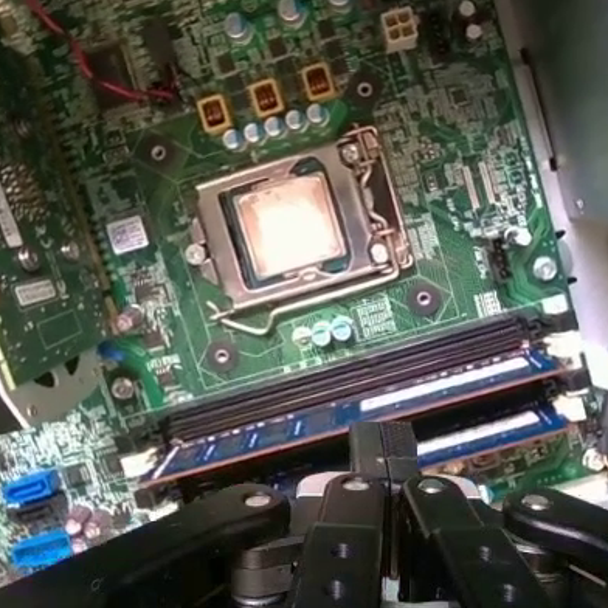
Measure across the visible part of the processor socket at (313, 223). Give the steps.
Physical size ≈ 7.1 cm
Endpoints: (201, 262), (394, 197)
Size in the image = √((394 - 201)² + (262 - 197)²) = 204 px
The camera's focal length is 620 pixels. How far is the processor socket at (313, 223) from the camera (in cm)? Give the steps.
Distance from the camera = focal length · physical size / size in the image = 620 · 7.1 / 204 = 21.6 cm
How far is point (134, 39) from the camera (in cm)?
21.0
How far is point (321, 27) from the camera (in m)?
0.208
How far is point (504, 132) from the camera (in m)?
0.210
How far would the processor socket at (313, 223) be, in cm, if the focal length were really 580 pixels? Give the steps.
Distance from the camera = focal length · physical size / size in the image = 580 · 7.1 / 204 = 20.2 cm
